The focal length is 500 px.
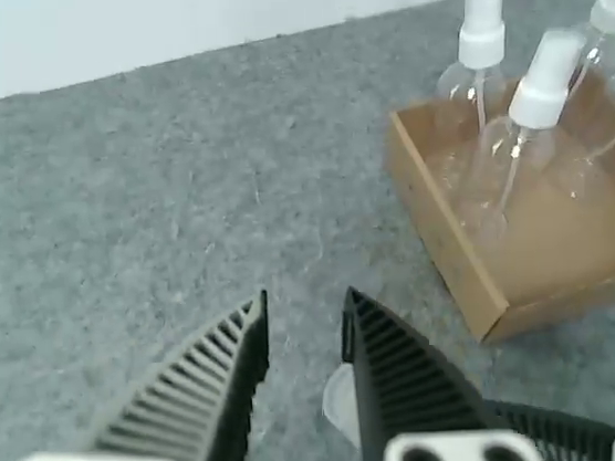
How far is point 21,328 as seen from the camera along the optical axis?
0.29 m

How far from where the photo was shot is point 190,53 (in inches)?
16.26

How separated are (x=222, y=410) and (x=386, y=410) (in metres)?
0.03

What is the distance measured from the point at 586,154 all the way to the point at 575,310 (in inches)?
4.86

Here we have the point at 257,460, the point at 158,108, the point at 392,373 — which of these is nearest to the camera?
the point at 392,373

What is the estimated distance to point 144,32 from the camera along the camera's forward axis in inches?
15.48

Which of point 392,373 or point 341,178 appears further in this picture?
point 341,178

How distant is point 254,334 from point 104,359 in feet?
0.64

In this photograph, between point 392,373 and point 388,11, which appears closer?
point 392,373

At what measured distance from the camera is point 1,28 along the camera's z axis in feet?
1.20

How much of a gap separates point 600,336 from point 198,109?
0.29m

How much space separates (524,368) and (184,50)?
34.2cm

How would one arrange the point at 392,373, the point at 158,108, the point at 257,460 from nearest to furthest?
the point at 392,373 → the point at 257,460 → the point at 158,108

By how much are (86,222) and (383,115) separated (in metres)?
0.21

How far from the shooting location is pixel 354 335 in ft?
0.37

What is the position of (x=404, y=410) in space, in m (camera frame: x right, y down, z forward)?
(0.017, 0.031, 0.086)

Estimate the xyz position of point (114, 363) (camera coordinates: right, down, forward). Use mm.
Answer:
(-104, 72, 276)

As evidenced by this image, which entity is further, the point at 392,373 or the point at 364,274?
the point at 364,274

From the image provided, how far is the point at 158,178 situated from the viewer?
1.097 feet

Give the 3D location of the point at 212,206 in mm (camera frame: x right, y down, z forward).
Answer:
(-60, -16, 320)

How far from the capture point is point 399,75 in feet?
1.22

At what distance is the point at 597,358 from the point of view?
260 millimetres

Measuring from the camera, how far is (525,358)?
26.3 cm
